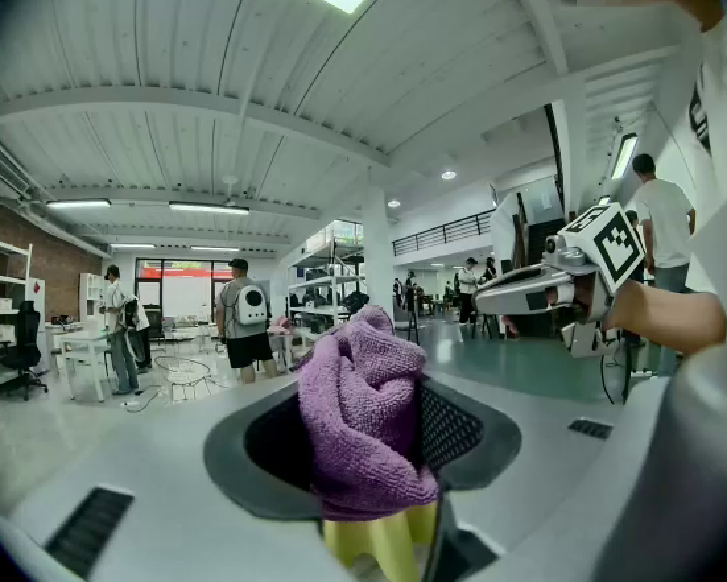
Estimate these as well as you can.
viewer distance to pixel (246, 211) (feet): 8.0
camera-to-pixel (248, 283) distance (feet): 6.7
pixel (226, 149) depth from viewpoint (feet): 5.3
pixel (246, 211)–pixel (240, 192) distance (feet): 1.4
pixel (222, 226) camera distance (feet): 11.9
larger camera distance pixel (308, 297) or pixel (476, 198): pixel (476, 198)
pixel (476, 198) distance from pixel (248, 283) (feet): 25.1
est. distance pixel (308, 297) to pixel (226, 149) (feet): 7.8
